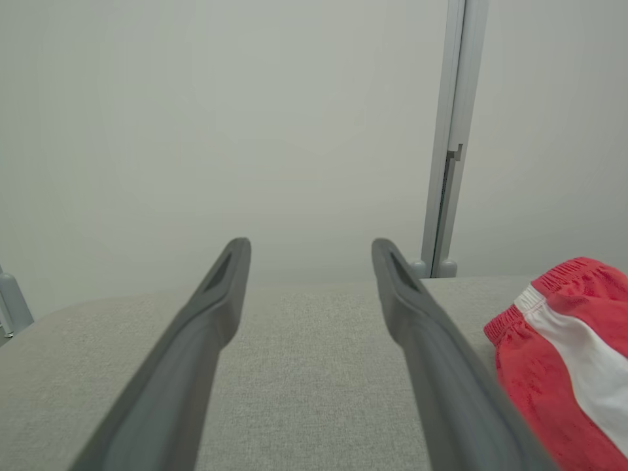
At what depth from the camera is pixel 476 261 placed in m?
0.736

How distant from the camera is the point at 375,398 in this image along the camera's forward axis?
0.851 feet

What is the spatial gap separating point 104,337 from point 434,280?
0.416 m

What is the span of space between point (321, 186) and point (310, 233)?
10.9 cm

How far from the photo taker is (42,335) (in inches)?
14.77

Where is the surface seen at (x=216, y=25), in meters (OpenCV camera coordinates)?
(-0.168, -0.364, 0.539)

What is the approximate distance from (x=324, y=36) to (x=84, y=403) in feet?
1.990

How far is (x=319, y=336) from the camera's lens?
33.4cm

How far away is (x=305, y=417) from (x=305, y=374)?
0.042 m

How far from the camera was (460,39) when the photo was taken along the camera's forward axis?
1.821ft

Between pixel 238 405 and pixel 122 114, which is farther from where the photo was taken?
pixel 122 114

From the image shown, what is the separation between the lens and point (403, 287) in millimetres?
84

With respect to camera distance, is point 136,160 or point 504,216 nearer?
point 136,160

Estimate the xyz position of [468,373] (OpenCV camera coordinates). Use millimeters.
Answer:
(31, 28, 62)

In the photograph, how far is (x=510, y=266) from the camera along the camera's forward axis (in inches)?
29.17

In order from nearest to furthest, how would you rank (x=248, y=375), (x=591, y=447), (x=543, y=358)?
(x=591, y=447), (x=543, y=358), (x=248, y=375)

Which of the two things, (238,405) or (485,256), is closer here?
(238,405)

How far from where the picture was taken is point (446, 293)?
0.402m

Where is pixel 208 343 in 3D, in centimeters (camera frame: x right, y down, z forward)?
(-2.3, 2.4, 7.2)

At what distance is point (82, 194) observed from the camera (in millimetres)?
659

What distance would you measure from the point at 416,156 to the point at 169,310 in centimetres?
51.7

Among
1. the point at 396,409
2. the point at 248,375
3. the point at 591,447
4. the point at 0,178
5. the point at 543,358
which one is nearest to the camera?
the point at 591,447

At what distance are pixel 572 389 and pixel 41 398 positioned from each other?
408 millimetres
